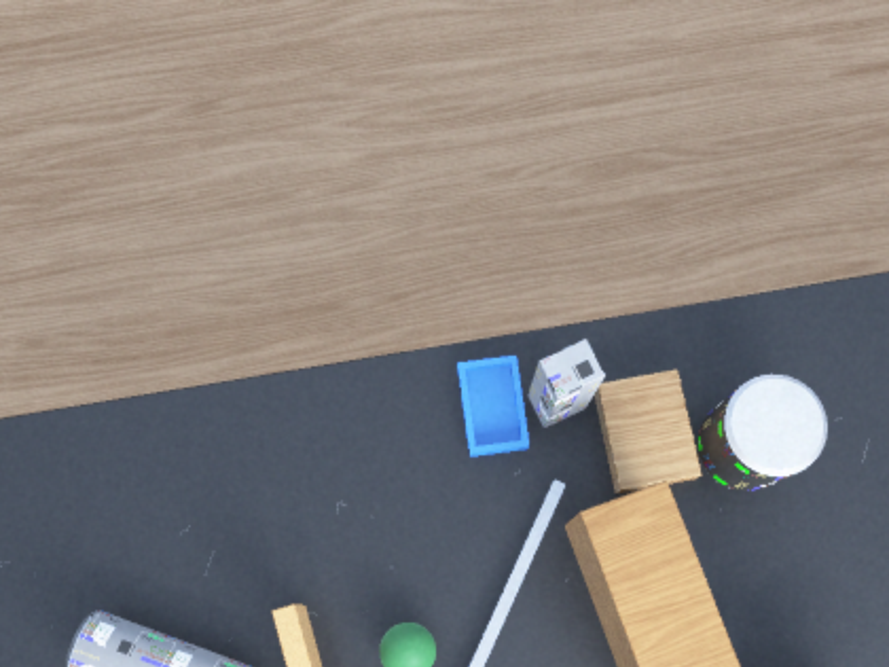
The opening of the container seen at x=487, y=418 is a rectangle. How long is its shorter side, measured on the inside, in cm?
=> 3.7
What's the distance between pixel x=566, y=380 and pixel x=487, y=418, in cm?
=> 14.1
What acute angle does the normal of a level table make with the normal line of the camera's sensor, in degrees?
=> 13
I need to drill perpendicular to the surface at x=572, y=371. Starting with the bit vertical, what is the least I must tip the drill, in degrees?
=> 0
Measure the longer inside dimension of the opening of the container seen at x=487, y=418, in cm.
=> 6.3
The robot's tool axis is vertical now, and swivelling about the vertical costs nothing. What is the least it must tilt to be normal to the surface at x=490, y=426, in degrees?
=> 0
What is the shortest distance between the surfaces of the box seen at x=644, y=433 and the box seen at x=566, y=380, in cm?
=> 0.9
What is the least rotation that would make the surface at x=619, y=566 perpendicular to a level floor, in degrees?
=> 90
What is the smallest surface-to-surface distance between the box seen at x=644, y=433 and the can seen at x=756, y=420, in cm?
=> 0.7
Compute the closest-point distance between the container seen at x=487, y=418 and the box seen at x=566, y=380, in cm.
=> 0.6
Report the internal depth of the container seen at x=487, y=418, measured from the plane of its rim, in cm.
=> 1.2
